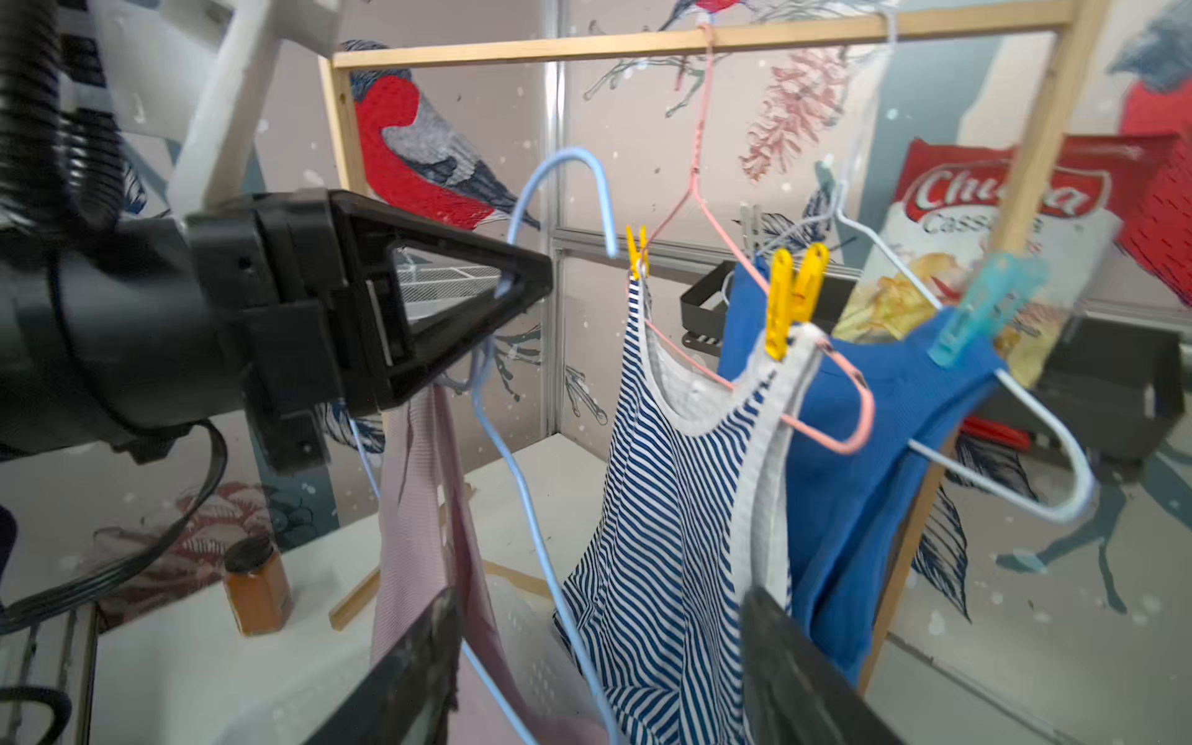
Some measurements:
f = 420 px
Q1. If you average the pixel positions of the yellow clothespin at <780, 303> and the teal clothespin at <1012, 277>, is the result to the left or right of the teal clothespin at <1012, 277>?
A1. left

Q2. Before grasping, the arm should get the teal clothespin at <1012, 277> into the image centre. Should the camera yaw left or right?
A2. right

